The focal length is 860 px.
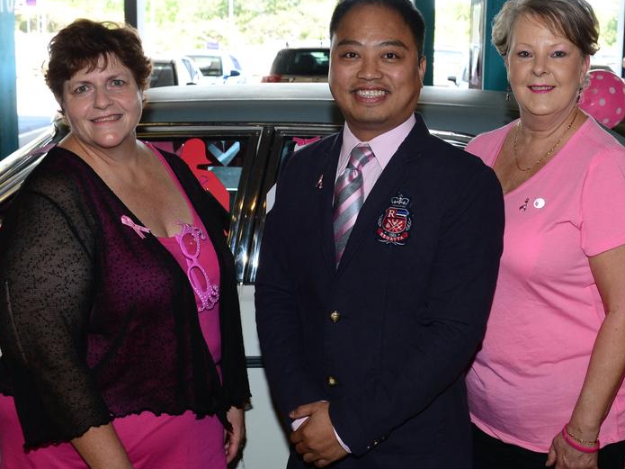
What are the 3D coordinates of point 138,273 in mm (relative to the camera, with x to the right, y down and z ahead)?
(-345, 77, 1764)

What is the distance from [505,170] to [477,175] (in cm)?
32

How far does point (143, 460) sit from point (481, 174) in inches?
36.6

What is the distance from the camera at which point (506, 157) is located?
6.56 ft

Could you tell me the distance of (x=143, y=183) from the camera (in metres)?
1.92

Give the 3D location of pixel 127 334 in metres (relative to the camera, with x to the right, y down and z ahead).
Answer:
(-0.37, 0.20, 1.79)

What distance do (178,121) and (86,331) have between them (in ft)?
4.08

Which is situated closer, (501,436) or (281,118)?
(501,436)

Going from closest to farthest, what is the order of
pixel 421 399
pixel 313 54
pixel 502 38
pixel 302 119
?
pixel 421 399, pixel 502 38, pixel 302 119, pixel 313 54

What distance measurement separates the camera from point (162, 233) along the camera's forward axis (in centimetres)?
187

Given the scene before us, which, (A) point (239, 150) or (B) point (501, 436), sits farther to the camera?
(A) point (239, 150)

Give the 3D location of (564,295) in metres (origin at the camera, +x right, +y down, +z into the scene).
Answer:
(0.53, 0.13, 1.78)

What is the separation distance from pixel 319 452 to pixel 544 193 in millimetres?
708

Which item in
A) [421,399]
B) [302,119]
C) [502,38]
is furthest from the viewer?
[302,119]

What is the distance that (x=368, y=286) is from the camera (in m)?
1.66

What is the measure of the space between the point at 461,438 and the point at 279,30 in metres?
33.1

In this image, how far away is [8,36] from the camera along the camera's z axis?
1125 cm

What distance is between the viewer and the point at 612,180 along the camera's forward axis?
172 centimetres

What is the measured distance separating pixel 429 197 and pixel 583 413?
0.57 m

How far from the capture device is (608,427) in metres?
1.82

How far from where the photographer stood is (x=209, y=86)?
3191 mm

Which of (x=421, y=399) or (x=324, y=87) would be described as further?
(x=324, y=87)

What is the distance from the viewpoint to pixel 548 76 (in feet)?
5.93
